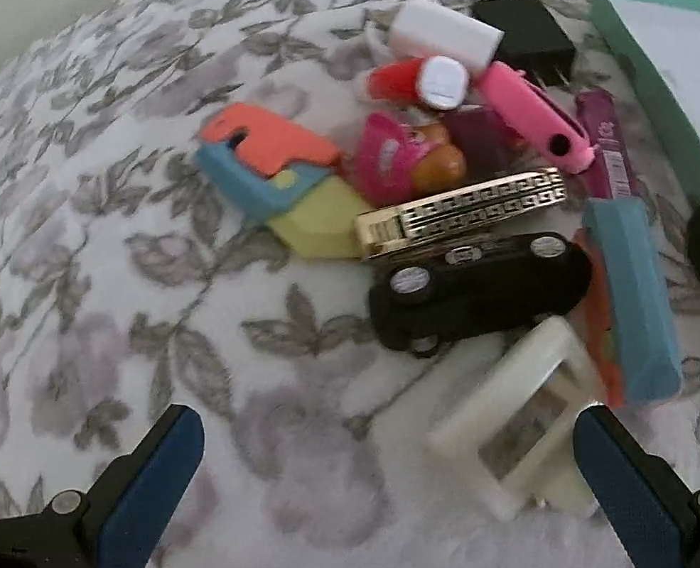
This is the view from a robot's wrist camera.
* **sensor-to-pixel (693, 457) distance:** 11.1 cm
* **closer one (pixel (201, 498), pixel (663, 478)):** pixel (663, 478)
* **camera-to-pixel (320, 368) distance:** 15.8 cm
